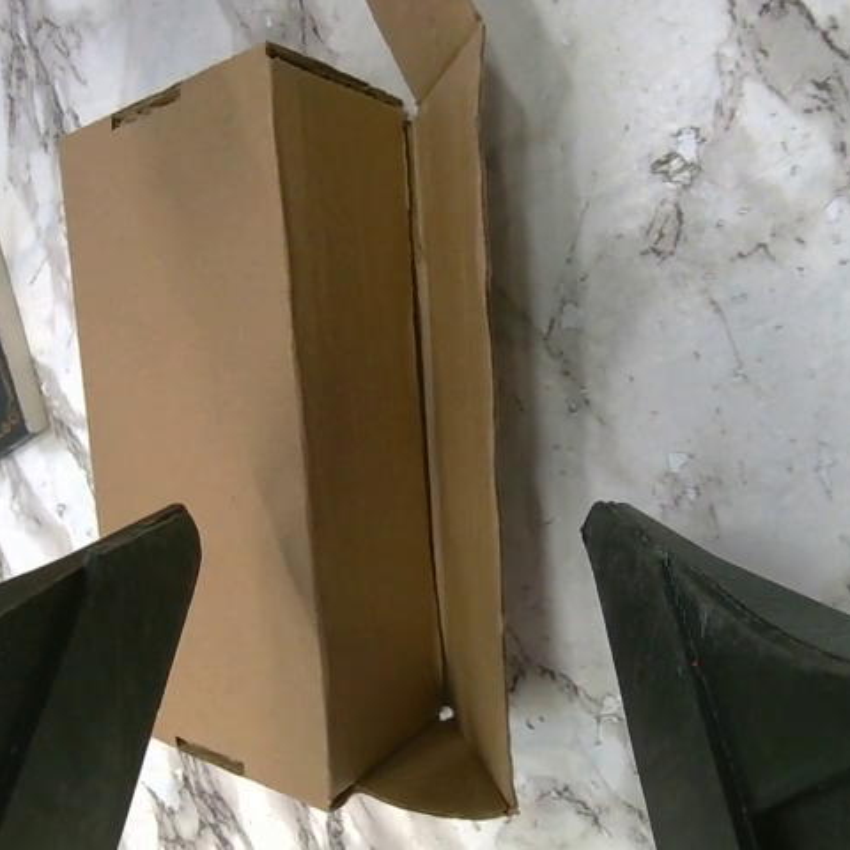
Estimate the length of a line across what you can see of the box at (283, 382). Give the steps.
Actual span ~ 18.0 cm
Opposite edges: (269, 45), (301, 799)
Apparent span = sqrt((301 - 269)**2 + (799 - 45)**2) = 755 px
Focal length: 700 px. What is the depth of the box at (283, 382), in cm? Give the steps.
Depth = focal length * actual span / apparent span = 700 * 18.0 / 755 = 16.7 cm
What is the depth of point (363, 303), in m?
0.176
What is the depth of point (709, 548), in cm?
16.3
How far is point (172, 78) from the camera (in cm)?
24.7
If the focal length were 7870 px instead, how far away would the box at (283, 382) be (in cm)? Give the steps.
Depth = focal length * actual span / apparent span = 7870 * 18.0 / 755 = 187.6 cm
